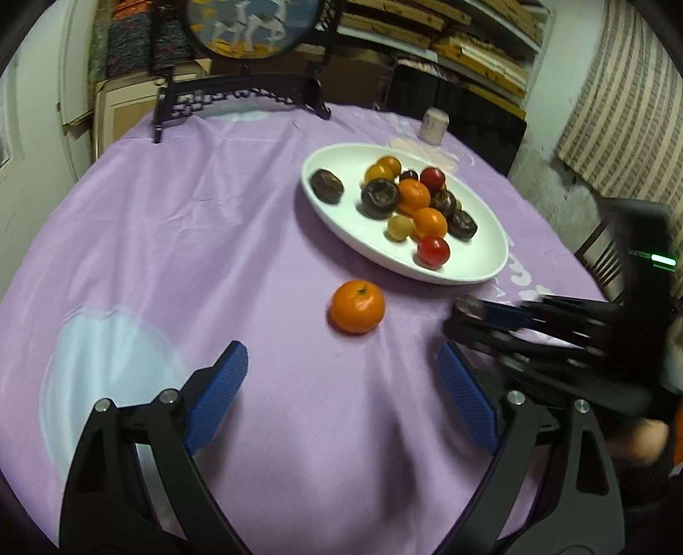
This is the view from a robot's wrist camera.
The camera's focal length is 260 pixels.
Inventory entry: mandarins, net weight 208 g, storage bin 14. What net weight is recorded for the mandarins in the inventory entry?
208 g
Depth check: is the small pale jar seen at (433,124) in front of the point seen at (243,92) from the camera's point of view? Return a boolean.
False
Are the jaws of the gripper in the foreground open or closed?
The jaws of the gripper are open.
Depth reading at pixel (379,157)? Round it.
The camera is 36cm from pixel (379,157).
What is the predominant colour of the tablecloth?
The tablecloth is predominantly light purple.
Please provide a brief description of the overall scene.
A table covered with a patterned cloth holds a white dish of assorted small fruits, with a single orange fruit resting on the cloth in front of it. Black gripper jaws with blue pads extend into the foreground, and another dark mechanical device is visible at the right. Shelves and a patterned curtain can be seen in the background.
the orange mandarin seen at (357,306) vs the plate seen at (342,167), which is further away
The plate is farther.
